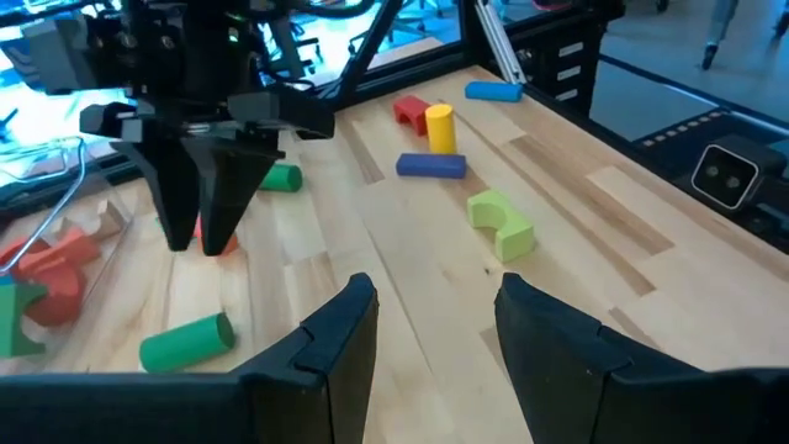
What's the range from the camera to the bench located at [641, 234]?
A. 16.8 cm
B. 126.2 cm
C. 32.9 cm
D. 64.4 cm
C
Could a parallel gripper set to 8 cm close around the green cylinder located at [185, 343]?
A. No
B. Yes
B
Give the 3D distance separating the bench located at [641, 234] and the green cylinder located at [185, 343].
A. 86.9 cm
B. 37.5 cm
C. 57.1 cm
B
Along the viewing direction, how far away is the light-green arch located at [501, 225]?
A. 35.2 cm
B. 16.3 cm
A
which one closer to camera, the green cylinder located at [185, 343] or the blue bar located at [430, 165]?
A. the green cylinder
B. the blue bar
A
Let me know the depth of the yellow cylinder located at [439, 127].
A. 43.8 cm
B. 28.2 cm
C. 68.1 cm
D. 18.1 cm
A
